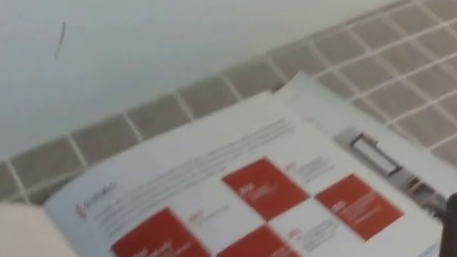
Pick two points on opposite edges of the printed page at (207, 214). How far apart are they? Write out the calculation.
True size ≈ 28.7 cm
Endpoints: (49, 214), (426, 214)
Size in pixels = 426 − 49 = 377 px
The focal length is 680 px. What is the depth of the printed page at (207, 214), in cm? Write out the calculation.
Distance = focal length × true size ÷ size in pixels = 680 × 28.7 ÷ 377 = 51.8 cm
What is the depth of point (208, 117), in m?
0.61
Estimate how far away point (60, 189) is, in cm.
52.8
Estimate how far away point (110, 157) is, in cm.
56.7
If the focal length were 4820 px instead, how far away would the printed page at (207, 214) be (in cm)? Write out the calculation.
Distance = focal length × true size ÷ size in pixels = 4820 × 28.7 ÷ 377 = 366.9 cm
